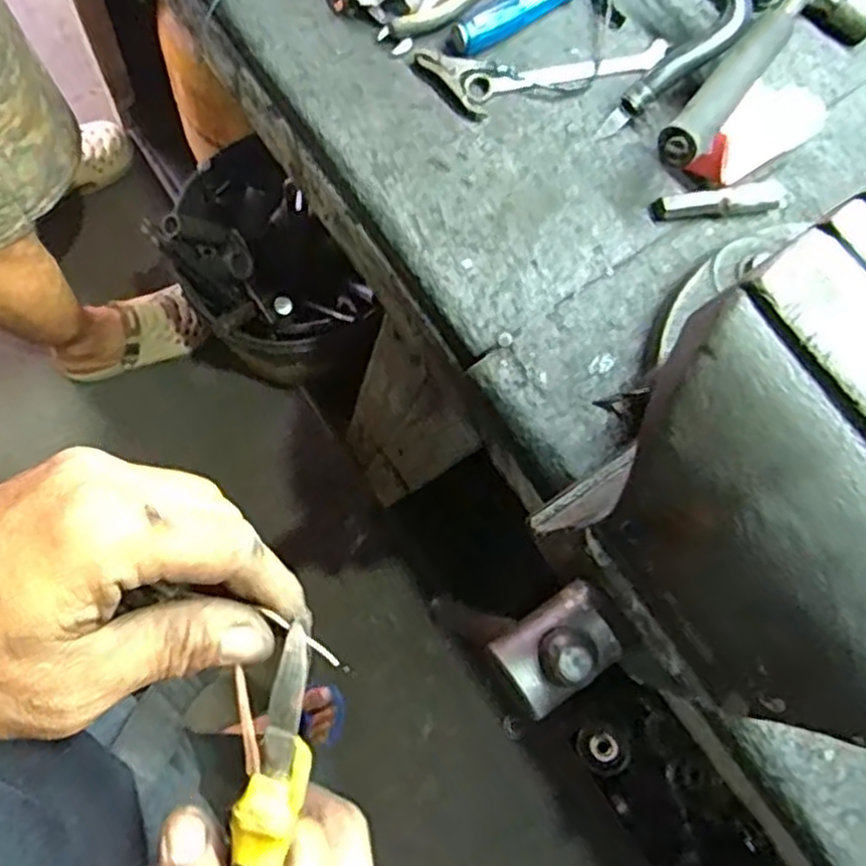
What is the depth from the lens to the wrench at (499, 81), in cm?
57.8
